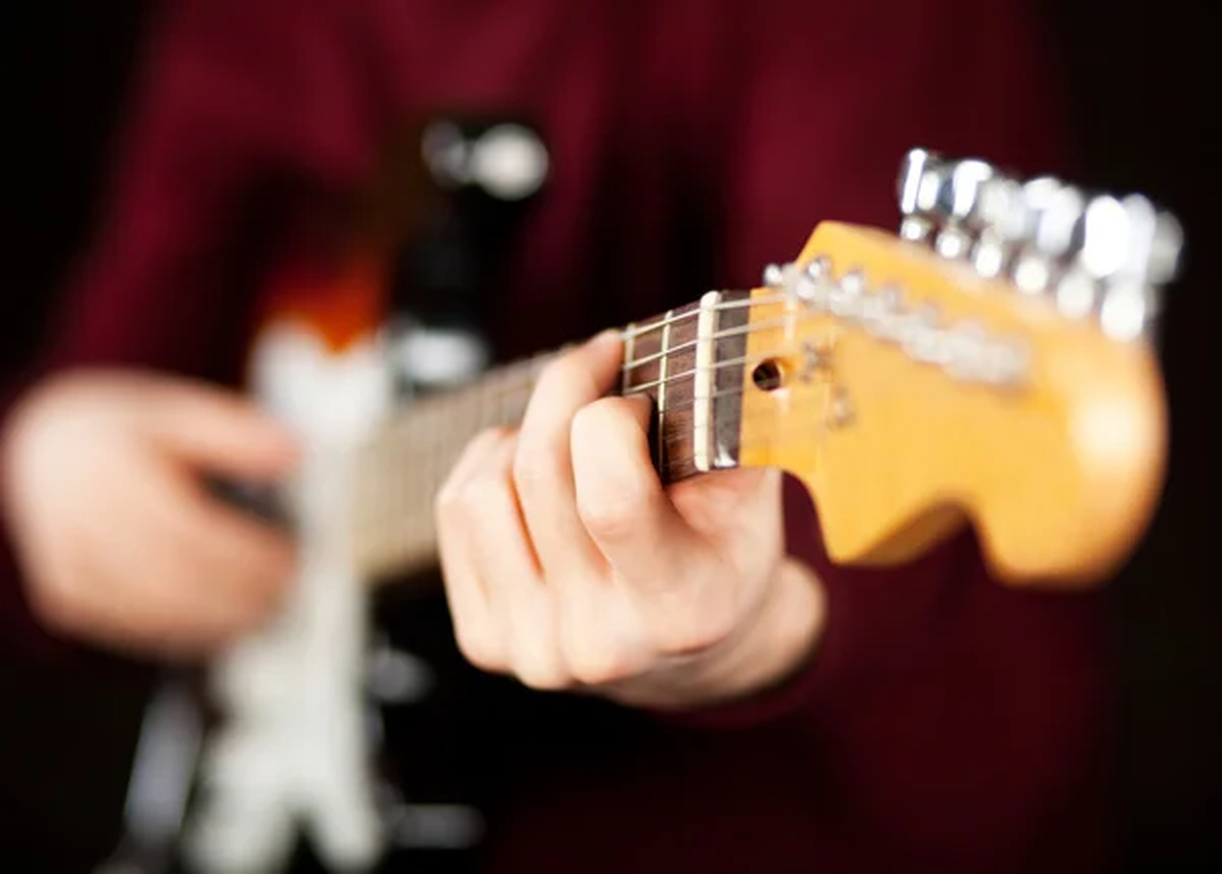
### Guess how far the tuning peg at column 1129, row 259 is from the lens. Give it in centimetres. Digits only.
38.2

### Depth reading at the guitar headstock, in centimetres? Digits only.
39.2

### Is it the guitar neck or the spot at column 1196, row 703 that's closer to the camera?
guitar neck

